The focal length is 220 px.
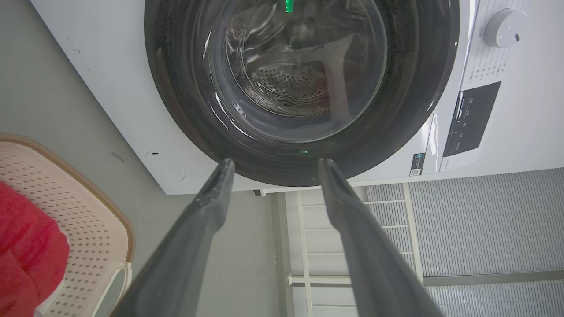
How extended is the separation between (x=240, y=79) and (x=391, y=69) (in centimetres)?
28.3

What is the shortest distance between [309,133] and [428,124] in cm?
24.1

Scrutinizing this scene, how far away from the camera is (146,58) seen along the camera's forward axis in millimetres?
413

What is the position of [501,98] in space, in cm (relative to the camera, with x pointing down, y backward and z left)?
(-11.0, -41.9, -45.4)

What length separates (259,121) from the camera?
0.478 metres

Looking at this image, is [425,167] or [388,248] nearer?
[388,248]

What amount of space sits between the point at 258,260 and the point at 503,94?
136.8 centimetres

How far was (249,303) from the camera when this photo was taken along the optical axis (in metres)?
1.150

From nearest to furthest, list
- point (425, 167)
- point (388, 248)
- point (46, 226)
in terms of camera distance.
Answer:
point (388, 248)
point (46, 226)
point (425, 167)

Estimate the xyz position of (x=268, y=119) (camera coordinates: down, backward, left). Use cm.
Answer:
(-7.3, -48.7, 2.7)

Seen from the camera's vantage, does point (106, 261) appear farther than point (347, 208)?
Yes

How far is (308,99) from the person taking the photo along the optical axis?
1.522 ft

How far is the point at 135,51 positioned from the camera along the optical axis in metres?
0.408

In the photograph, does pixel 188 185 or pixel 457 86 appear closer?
pixel 457 86

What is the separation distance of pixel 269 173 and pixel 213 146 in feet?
0.433

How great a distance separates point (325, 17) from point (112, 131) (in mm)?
562

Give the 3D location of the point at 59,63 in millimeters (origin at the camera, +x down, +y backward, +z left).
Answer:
(-189, -431, 470)

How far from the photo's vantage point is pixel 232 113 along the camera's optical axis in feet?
1.454

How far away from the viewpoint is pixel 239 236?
1.148 metres

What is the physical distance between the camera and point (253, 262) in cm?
126.9

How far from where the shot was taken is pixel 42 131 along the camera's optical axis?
1.285 ft

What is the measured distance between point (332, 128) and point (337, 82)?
92 millimetres

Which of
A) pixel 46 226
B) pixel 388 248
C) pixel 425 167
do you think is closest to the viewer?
pixel 388 248
